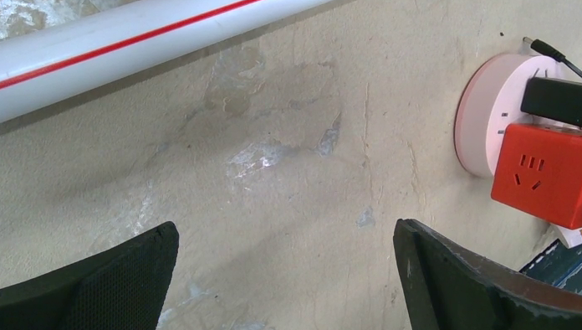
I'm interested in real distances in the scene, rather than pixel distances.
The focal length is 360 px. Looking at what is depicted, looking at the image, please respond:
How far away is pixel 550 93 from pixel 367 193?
0.143m

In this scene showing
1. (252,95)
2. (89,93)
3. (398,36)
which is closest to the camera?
(89,93)

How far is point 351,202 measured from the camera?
9.71 inches

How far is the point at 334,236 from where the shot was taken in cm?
24.9

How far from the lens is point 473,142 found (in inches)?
10.25

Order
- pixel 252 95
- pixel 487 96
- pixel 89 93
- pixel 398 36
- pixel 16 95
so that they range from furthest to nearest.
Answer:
1. pixel 487 96
2. pixel 398 36
3. pixel 252 95
4. pixel 89 93
5. pixel 16 95

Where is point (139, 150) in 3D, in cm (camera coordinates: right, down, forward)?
(-7.3, -0.7, 17.8)

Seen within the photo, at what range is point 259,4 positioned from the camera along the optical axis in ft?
0.518

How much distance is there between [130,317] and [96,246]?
8.7 cm

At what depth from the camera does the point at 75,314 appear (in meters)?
0.084

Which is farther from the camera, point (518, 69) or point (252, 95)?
point (518, 69)

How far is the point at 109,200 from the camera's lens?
0.588ft

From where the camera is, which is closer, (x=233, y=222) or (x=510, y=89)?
(x=233, y=222)

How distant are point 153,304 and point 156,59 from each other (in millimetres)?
94

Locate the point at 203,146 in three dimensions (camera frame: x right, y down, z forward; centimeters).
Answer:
(-4.6, -0.9, 19.2)

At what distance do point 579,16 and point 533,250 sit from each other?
0.789 feet

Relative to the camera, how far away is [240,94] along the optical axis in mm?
192

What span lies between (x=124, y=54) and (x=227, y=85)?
0.186ft

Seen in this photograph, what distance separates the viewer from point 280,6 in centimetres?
16.3

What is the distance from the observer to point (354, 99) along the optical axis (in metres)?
0.224

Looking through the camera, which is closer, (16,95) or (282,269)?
(16,95)

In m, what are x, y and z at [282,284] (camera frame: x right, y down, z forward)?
(-0.006, 0.079, 0.240)

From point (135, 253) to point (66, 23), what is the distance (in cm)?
9.2
